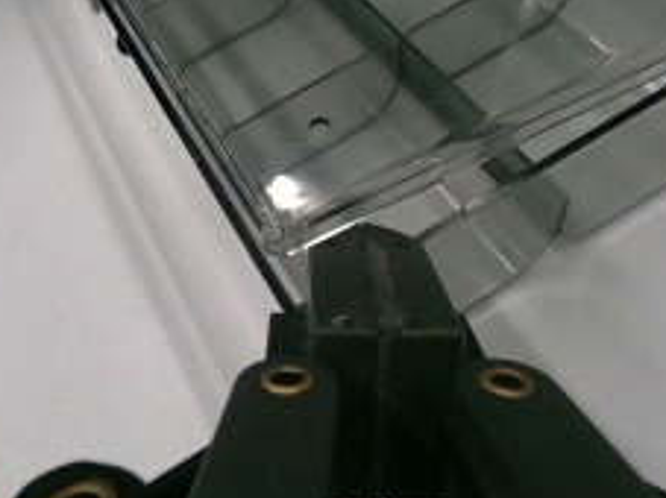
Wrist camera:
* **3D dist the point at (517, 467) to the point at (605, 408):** 9.0 cm
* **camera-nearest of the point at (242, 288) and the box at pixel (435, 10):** The point at (242, 288)
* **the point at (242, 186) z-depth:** 10.3 cm
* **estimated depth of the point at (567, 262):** 15.3 cm
